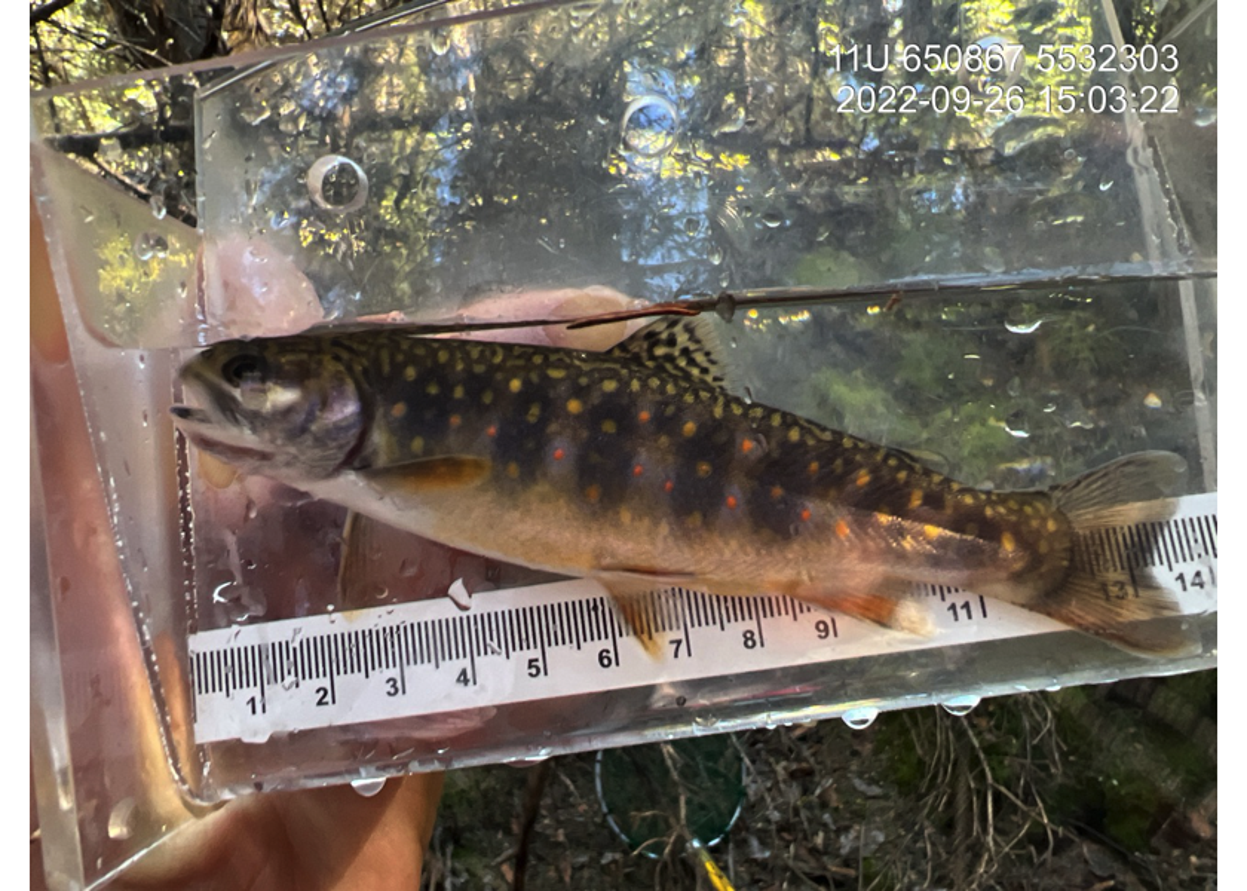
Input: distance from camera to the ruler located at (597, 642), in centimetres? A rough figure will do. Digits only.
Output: 12
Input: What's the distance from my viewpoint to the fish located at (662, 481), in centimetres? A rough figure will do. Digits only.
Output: 11
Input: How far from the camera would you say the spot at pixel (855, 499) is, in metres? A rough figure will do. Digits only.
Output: 0.11
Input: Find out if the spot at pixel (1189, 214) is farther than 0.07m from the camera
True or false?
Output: True
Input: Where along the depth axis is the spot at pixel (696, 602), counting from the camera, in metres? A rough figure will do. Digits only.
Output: 0.13
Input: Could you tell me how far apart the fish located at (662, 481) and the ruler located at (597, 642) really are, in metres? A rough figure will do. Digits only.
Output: 0.03
